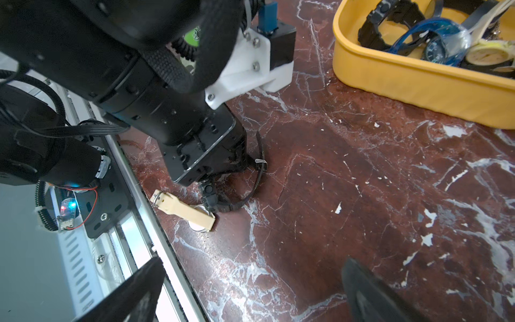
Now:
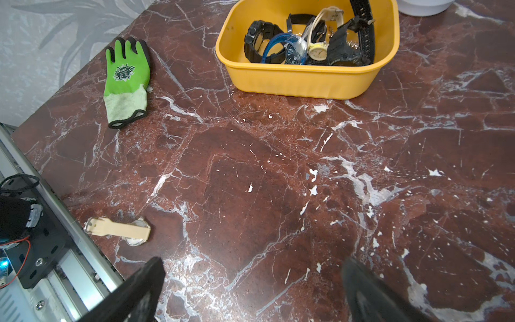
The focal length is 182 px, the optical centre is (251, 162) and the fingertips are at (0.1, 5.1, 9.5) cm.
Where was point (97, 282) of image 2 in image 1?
[153, 254]
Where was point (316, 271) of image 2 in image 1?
out of view
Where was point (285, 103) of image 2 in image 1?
[400, 113]
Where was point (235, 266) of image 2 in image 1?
[308, 297]
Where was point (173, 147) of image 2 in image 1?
[249, 132]
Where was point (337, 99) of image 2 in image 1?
[483, 124]
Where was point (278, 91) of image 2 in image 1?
[398, 95]
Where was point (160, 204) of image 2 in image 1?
[227, 193]
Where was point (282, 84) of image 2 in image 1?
[411, 88]
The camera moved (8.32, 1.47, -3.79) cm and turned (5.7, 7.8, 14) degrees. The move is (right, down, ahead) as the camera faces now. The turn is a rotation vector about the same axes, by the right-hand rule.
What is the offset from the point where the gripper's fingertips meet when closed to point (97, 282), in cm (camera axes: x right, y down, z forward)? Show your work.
Same point in image 1: (153, 254)
Lens distortion: small
Corrected for the turn = (153, 254) rotated by (-5.7, -7.8, -14) degrees = (143, 315)
Disparity in x = 143 - 97 = 46 px
Pixels from centre = 143 - 251 = -108 px
Depth = (focal length * move right - pixels from centre * move ahead) / disparity = (182 * 8.32 - (-108) * (-3.79)) / 46 = (1514.24 - 409.32) / 46 = 1104.92 / 46 = 24.0 cm
Right of the camera ≈ -20.5 cm
Down from the camera ≈ 14.9 cm
Offset = (right, down, depth) - fingertips = (-20.5, 14.9, 24.0) - (0.1, 5.1, 9.5) = (-20.6, 9.8, 14.5) cm
Between the fingers? no
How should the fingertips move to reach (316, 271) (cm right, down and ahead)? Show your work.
Same point in image 1: out of view, so can't triangulate
Depth by eye ≈ 20.1 cm
Right of the camera ≈ 7.2 cm
Down from the camera ≈ 11.3 cm
Offset = (right, down, depth) - fingertips = (7.2, 11.3, 20.1) - (0.1, 5.1, 9.5) = (7.1, 6.2, 10.6) cm
Between the fingers? no
